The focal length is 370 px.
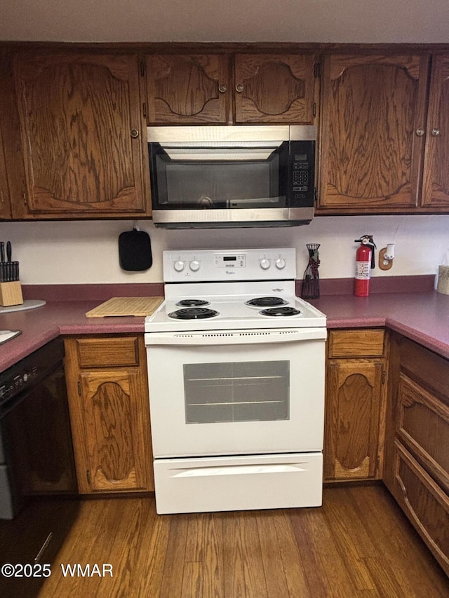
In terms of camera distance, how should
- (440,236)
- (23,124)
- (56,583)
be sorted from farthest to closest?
1. (440,236)
2. (23,124)
3. (56,583)

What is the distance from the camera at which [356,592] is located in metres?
1.31

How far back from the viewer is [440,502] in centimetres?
129

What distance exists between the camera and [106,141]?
171cm

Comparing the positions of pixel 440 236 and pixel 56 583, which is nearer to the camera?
pixel 56 583

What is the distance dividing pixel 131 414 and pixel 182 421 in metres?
0.24

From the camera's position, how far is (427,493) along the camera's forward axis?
4.54 ft

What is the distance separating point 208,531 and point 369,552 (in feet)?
2.15

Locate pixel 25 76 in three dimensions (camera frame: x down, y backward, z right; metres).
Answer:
(-0.99, -1.65, -0.88)

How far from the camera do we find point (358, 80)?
1715 millimetres

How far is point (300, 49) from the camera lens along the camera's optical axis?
5.50 feet

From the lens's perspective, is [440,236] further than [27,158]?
Yes

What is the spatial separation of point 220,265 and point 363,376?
889 mm

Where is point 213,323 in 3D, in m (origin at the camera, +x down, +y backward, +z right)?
(0.10, -1.54, -0.04)

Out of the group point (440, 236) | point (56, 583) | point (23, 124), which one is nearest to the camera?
point (56, 583)

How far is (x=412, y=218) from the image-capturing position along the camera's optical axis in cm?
212

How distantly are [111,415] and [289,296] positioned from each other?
1.07 meters

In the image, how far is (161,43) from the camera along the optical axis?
5.41 feet

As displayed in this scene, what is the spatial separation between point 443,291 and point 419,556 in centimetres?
130

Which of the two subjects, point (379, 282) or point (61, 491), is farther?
point (379, 282)

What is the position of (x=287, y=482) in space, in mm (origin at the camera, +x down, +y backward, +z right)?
(824, -1669, 282)

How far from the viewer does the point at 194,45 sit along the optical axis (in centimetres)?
165

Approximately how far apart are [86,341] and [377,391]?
1310mm
